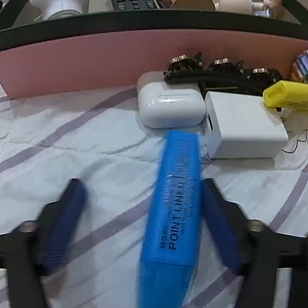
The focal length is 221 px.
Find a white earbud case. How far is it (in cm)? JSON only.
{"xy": [170, 102], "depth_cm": 13.1}
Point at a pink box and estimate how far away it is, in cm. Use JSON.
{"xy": [130, 58], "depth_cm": 14.0}
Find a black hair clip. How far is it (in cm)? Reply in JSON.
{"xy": [220, 72], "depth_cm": 13.4}
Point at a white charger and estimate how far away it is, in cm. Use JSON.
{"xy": [244, 125], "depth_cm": 11.8}
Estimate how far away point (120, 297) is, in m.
0.08
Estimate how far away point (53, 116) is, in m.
0.14
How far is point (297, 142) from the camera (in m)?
0.13
